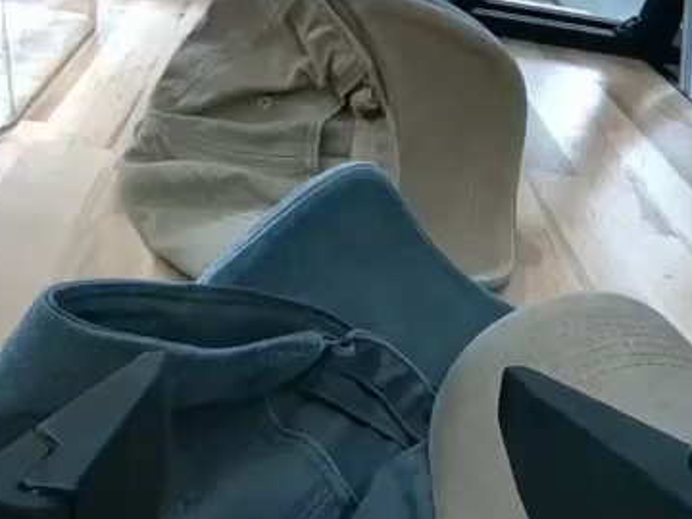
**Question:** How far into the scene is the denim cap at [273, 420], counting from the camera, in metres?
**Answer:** 0.217

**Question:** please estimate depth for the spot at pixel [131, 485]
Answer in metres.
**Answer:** 0.077

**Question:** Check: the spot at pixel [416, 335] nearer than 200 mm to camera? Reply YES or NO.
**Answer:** NO

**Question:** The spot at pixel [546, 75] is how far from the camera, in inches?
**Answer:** 25.5

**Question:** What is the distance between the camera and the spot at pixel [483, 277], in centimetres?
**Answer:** 32.9

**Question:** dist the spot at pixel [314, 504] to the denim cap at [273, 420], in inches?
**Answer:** 1.3

